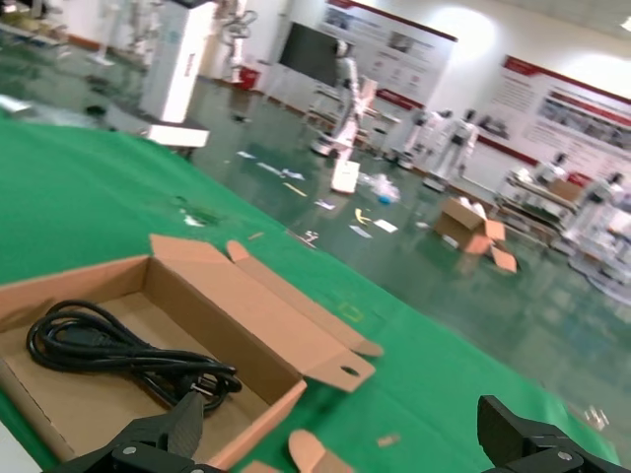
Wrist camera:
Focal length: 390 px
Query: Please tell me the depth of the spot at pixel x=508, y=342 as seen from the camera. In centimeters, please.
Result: 266cm from the camera.
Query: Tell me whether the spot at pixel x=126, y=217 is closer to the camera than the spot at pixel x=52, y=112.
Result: yes
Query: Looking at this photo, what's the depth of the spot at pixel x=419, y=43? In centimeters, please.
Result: Roughly 575cm.
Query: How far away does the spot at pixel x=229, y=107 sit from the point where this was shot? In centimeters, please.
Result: It's about 584cm away.
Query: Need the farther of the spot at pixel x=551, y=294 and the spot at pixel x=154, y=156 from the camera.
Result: It would be the spot at pixel x=551, y=294.
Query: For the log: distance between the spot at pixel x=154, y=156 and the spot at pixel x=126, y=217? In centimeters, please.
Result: Roughly 34cm.
